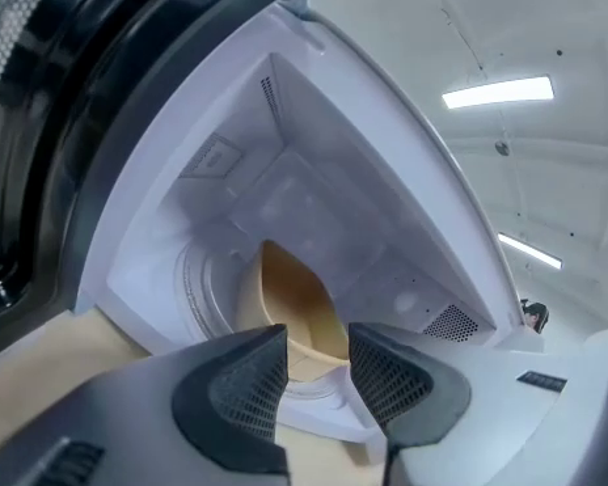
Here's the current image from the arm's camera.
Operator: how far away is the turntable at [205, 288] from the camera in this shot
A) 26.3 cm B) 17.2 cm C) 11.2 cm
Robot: B)
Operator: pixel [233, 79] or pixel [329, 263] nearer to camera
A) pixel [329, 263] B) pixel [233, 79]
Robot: B)
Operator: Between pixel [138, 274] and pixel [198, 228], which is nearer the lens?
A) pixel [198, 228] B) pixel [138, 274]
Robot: B)
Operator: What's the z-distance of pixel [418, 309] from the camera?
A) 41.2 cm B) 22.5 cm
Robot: B)
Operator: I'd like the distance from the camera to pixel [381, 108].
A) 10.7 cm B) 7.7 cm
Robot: B)
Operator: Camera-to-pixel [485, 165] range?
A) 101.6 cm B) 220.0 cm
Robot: B)
